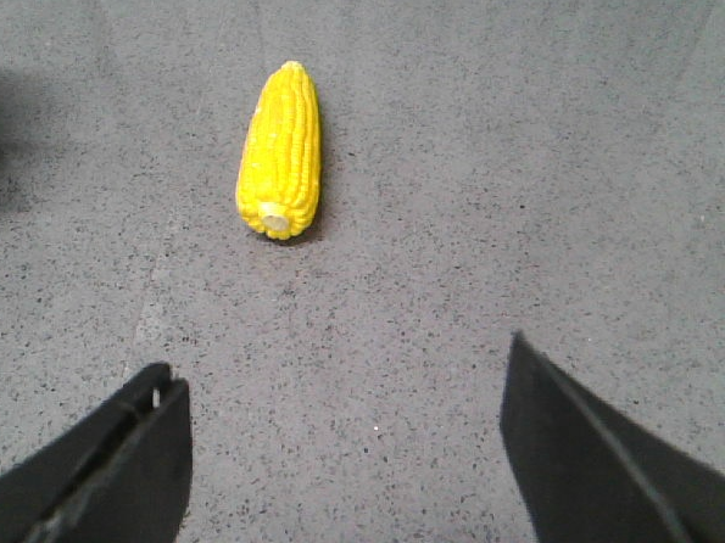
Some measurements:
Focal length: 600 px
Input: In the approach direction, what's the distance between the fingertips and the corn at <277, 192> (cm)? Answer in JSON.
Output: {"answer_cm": 24.5}
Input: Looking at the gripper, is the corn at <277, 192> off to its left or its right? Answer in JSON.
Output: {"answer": "left"}
